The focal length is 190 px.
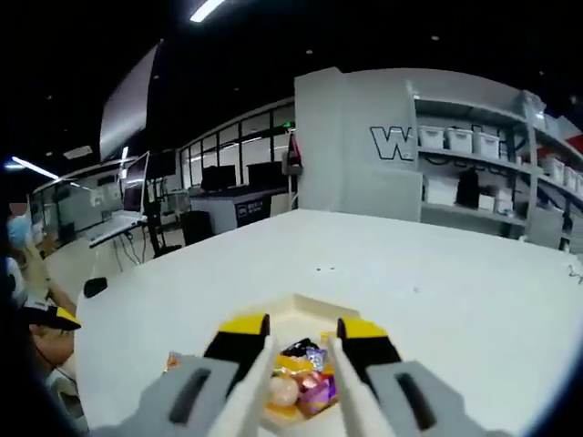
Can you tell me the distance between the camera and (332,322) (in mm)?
270

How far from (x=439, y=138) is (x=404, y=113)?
742 millimetres

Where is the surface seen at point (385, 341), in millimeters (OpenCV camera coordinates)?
(39, 53, 71)

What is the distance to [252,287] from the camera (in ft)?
1.266

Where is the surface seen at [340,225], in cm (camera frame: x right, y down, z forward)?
(16.8, -0.9, 80.7)

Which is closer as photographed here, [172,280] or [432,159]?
[172,280]

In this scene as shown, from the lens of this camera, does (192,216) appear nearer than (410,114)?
No

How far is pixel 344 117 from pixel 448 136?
54.62 inches

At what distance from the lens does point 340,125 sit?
2.171 metres

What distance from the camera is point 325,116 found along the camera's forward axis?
2218mm

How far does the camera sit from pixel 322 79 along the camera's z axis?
205.7cm

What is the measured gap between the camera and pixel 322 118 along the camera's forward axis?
2245 mm

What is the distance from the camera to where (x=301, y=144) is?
2.488 metres

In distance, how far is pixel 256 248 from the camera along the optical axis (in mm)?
587

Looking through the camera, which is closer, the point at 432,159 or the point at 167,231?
the point at 432,159

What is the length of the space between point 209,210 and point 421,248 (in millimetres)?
2461

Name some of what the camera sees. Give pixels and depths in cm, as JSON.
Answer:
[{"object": "wrapped snacks", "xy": [306, 379], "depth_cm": 15.2}, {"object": "container", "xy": [292, 306], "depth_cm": 30.2}]

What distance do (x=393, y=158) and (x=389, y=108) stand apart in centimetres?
69.4
